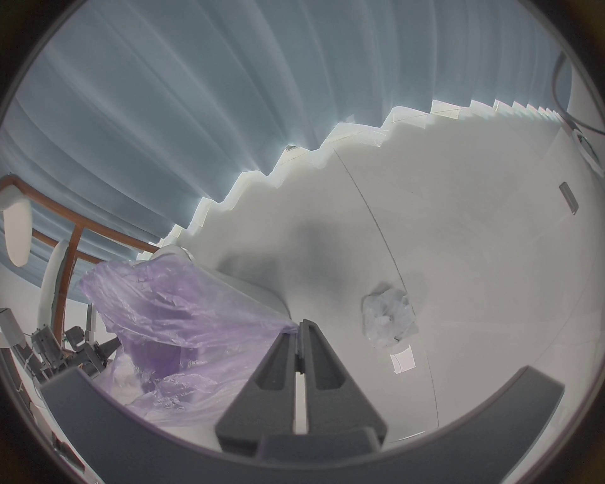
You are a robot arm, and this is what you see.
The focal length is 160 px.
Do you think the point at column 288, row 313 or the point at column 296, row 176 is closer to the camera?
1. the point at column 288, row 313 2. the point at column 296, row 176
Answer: 1
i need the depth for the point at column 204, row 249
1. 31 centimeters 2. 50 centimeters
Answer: 2
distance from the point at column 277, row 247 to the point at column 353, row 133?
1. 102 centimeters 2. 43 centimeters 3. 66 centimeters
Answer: 2
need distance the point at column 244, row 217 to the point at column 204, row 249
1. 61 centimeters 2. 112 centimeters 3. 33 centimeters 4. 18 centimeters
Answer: 4
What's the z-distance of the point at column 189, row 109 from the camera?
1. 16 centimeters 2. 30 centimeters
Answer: 2
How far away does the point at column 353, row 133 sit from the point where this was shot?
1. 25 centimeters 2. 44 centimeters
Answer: 2
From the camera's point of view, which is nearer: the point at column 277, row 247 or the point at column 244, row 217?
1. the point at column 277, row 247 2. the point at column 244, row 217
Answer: 1
